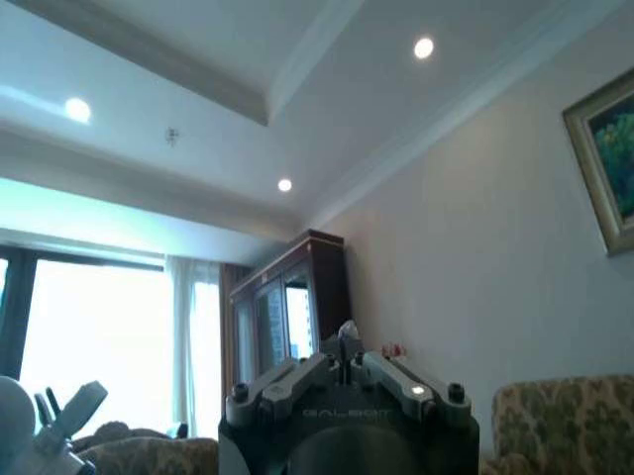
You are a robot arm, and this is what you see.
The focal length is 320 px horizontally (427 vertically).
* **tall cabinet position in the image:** (287, 321)
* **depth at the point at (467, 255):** 2.17 m
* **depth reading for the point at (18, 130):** 2.17 m
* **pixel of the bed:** not in the image
